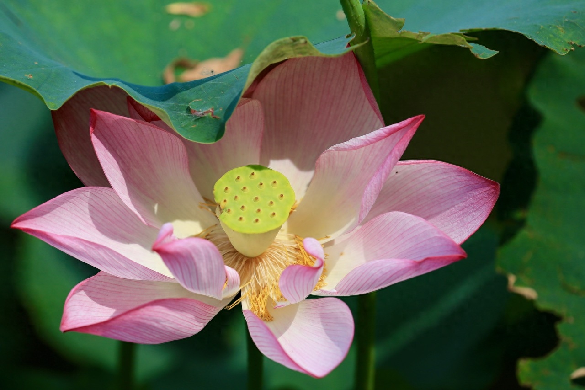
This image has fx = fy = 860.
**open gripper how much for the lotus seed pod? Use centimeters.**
3.5 centimeters.

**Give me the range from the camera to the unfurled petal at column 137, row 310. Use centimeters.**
34.4 centimeters.

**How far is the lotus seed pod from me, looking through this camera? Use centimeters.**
39.9 centimeters.

